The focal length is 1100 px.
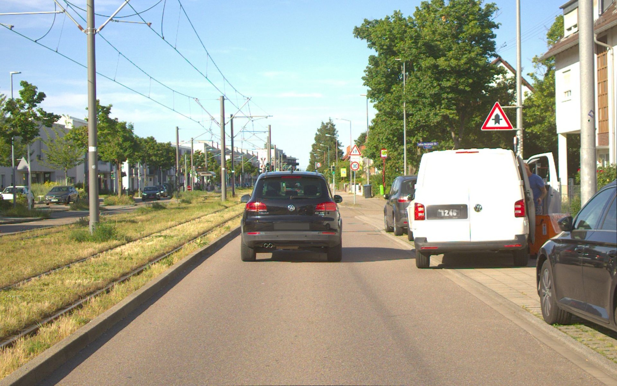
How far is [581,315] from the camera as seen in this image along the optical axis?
10195mm

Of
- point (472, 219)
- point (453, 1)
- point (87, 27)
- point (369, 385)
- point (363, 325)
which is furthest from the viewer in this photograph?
point (453, 1)

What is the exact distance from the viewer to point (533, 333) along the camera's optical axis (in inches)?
417

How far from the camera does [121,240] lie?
26652mm

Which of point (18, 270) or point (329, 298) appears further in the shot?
point (18, 270)

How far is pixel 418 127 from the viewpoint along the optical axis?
6678 cm

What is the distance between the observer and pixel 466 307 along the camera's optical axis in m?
12.8

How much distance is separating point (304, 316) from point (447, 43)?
5079 cm

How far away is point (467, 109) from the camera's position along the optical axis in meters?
63.8

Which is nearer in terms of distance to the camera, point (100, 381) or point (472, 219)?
point (100, 381)

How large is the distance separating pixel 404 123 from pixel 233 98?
1311 centimetres

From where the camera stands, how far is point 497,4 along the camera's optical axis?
2485 inches

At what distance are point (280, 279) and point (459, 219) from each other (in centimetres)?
314

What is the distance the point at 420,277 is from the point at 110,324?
6.87 metres

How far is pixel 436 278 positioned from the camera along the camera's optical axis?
16729 mm

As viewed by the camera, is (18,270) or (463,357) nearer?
(463,357)

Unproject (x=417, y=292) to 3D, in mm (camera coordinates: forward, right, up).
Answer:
(14465, 1466, -1346)

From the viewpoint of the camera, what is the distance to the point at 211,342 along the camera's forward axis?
10.2 m

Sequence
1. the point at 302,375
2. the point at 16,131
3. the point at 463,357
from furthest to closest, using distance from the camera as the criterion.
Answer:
the point at 16,131 → the point at 463,357 → the point at 302,375

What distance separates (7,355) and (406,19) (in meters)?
59.4

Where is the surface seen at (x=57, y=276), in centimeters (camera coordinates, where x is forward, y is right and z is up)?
(1690, -383, -133)

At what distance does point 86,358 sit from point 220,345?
1287mm

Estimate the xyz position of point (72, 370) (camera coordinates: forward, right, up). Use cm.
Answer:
(873, -185, -143)
